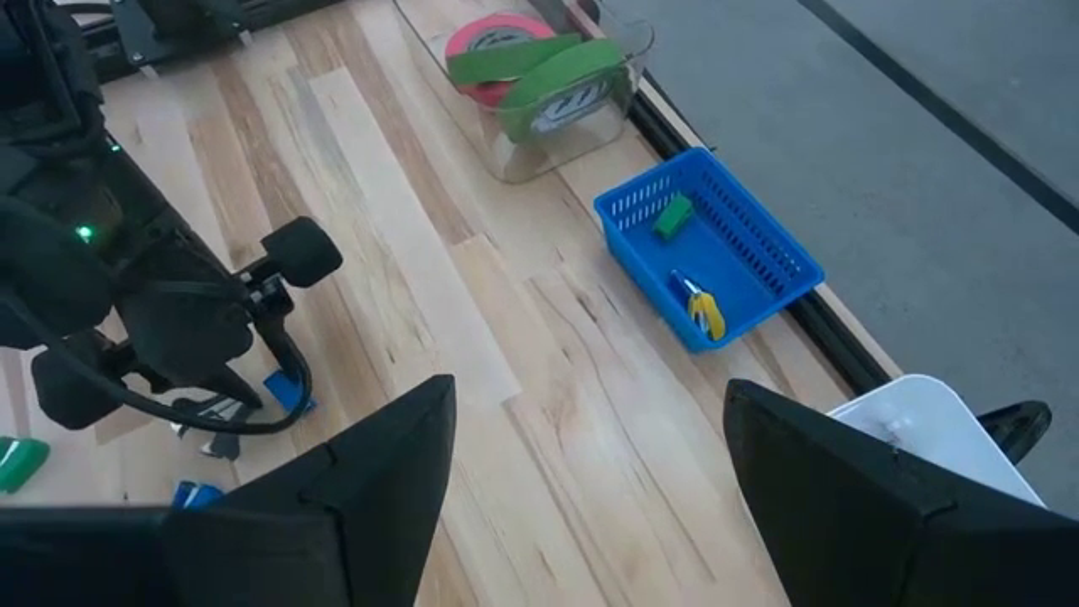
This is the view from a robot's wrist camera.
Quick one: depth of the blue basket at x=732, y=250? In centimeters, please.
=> Roughly 47.6 centimeters.
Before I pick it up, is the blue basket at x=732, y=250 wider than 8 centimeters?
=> Yes.
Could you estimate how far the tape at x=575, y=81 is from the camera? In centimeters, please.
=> Roughly 43.1 centimeters.
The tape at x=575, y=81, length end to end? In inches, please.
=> Roughly 4.4 inches.
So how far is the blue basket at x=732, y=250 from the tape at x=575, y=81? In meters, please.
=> Roughly 0.195 meters.
